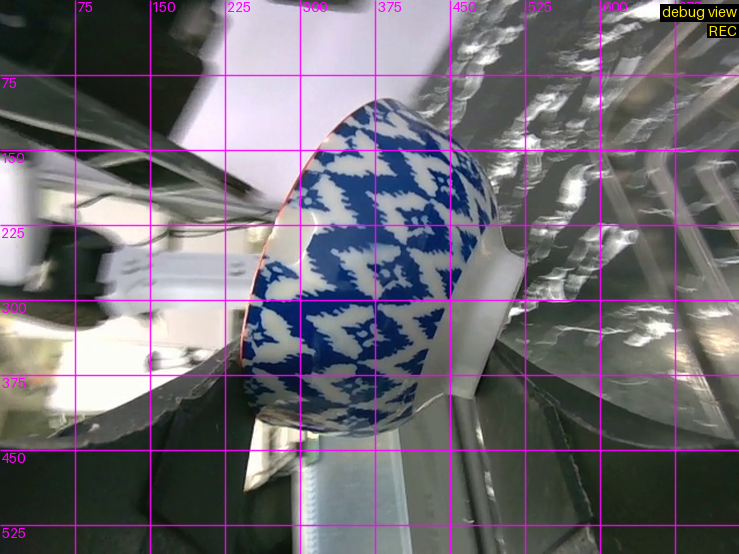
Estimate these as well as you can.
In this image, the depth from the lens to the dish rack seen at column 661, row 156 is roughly 0.293m.
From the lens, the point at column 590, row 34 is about 0.359m away.
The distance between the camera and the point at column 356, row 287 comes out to 0.107m.
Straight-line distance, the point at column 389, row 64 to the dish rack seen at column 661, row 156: 0.434m.
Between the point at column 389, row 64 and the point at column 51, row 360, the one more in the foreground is the point at column 389, row 64.
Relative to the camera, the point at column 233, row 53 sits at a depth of 0.593m.
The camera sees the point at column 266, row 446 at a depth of 1.101m.
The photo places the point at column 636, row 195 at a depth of 0.305m.
